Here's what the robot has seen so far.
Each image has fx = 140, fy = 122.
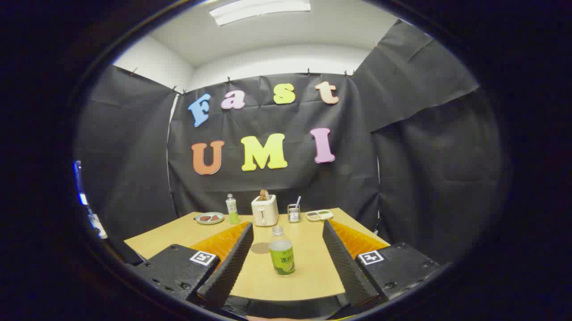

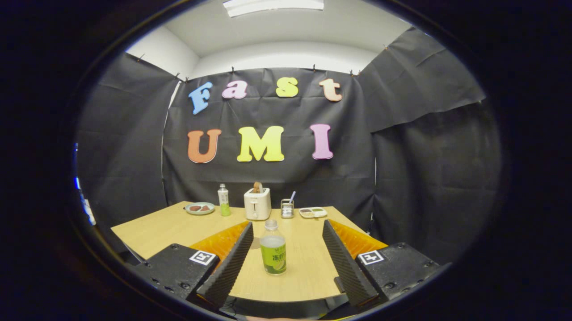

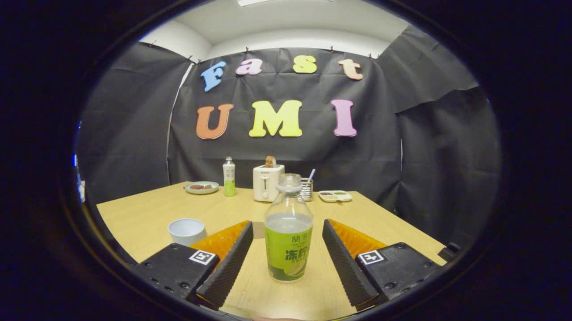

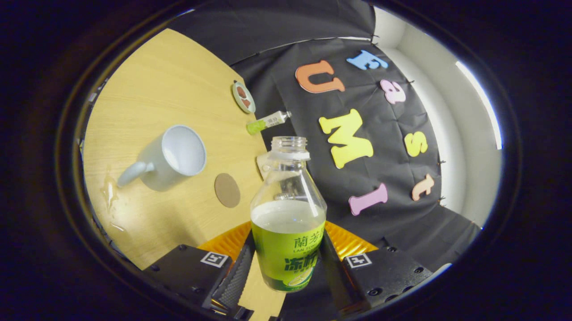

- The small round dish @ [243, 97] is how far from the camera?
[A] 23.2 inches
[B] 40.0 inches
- A
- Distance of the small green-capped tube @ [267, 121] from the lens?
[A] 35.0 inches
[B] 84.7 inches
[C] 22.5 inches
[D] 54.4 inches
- C
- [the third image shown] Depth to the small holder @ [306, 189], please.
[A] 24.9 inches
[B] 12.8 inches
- A
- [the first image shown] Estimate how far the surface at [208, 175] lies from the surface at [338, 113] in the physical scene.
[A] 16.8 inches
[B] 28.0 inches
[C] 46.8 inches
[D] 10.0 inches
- C
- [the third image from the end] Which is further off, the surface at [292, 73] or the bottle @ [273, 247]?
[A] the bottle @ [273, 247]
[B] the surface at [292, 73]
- B
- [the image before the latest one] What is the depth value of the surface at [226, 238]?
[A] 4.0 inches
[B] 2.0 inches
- A
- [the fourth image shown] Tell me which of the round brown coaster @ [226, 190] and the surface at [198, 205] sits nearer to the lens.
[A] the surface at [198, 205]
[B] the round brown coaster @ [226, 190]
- A
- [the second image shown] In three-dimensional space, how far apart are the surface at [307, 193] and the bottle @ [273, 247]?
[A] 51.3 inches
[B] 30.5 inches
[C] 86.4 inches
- B
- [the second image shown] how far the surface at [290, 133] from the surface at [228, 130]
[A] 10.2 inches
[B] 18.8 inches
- B
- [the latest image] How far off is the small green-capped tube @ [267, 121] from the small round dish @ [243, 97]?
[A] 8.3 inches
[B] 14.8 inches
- A
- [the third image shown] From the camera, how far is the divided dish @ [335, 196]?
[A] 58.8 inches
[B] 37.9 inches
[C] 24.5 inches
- C
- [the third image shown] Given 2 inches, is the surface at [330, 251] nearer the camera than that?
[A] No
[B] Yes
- A
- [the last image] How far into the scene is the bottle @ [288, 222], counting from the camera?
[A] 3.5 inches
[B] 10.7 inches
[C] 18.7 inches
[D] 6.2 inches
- A
